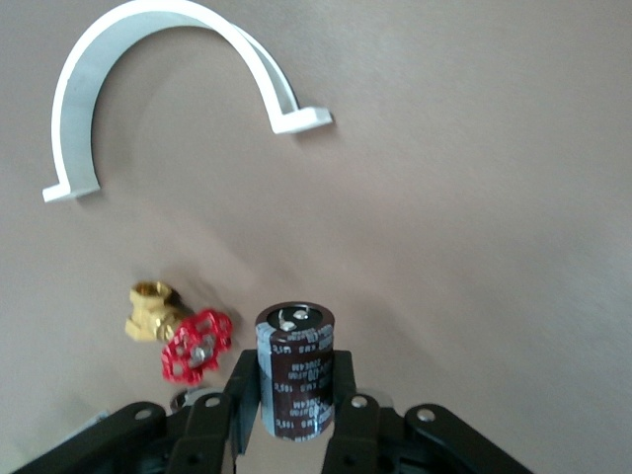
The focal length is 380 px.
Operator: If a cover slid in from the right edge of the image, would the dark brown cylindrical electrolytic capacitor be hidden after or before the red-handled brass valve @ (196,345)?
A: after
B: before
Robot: B
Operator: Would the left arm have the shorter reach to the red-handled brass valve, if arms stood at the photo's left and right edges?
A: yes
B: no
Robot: A
